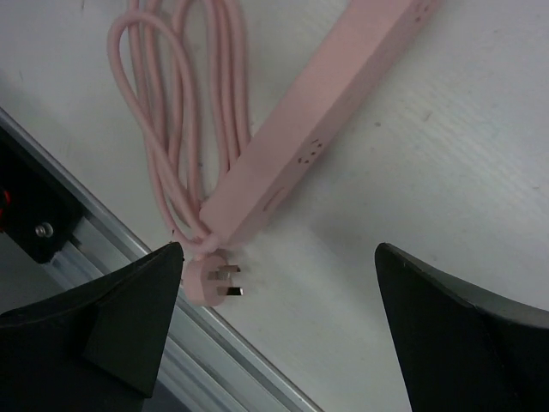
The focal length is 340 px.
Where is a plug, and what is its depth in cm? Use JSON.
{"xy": [207, 281], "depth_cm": 23.3}
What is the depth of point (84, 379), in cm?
7.7
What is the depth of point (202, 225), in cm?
23.1
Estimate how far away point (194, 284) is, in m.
0.23
